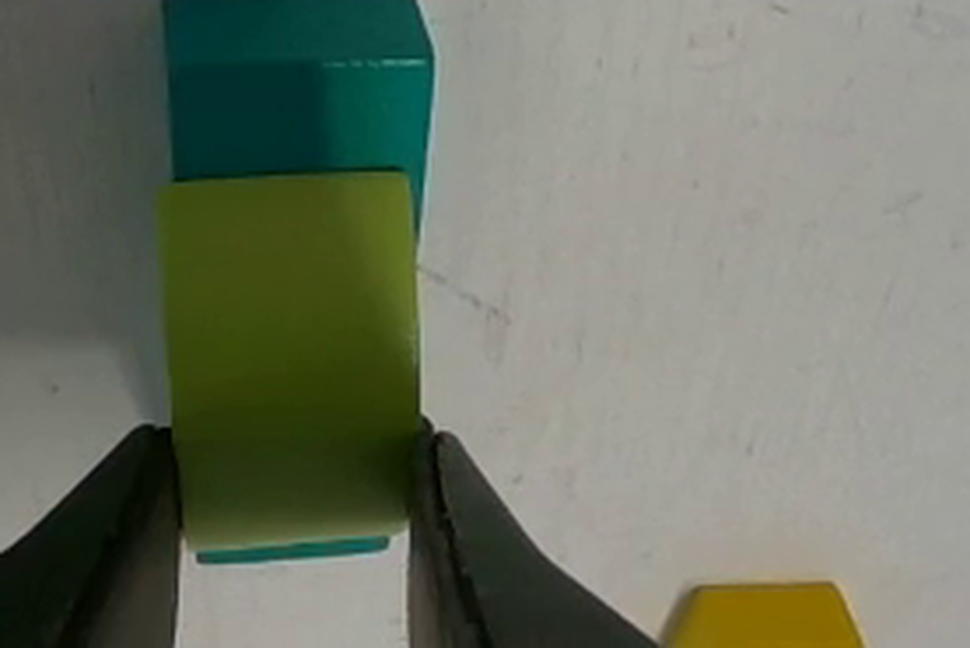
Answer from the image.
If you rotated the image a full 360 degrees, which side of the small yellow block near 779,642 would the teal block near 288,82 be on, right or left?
left

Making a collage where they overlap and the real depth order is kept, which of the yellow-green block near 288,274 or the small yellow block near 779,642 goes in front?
the yellow-green block

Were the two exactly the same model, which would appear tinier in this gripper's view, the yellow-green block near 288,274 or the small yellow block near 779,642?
the small yellow block

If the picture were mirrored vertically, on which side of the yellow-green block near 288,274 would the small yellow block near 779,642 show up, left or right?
right

